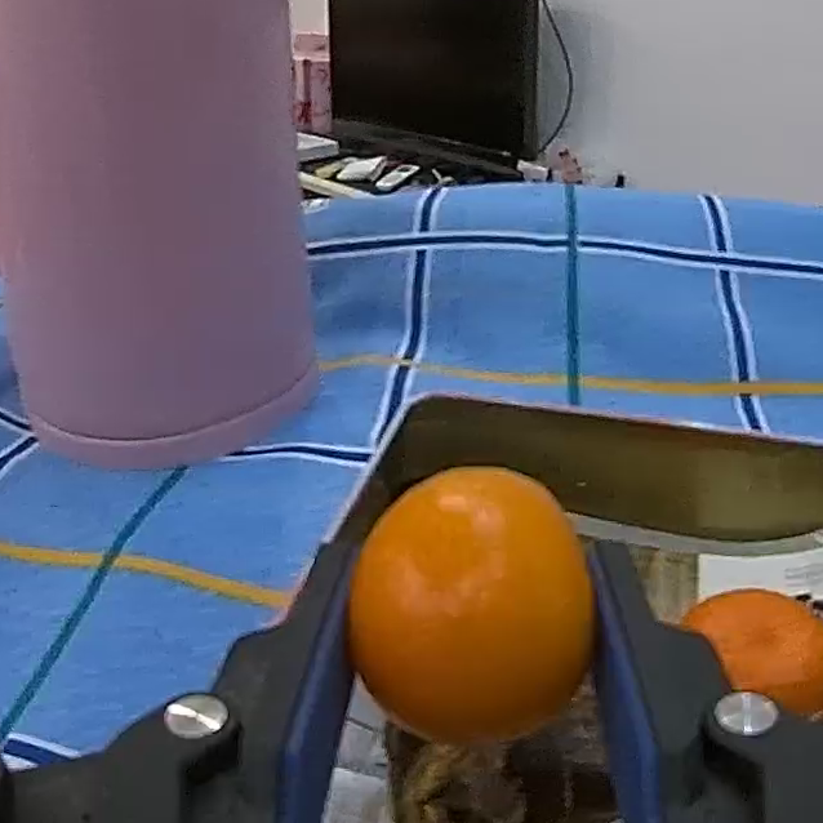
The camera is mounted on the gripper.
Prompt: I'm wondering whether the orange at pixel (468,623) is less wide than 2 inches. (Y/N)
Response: Y

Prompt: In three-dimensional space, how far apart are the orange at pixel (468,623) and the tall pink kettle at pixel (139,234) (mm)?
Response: around 216 millimeters

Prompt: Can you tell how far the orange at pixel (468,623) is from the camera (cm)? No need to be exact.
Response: around 9 centimeters

